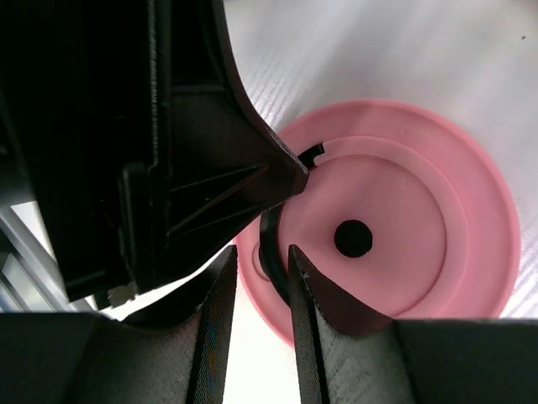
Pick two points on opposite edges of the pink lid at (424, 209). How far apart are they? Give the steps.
Physical size ≈ 9.6 cm
Endpoints: (284, 207), (516, 211)
Apparent size = √((516 - 284)² + (211 - 207)²) = 232 px
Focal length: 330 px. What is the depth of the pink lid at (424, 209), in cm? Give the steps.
Depth = focal length · physical size / apparent size = 330 · 9.6 / 232 = 13.7 cm
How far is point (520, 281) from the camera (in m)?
0.134
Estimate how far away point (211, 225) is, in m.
0.113
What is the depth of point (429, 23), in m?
0.145
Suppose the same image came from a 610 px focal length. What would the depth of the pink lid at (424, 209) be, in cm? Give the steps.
Depth = focal length · physical size / apparent size = 610 · 9.6 / 232 = 25.2 cm
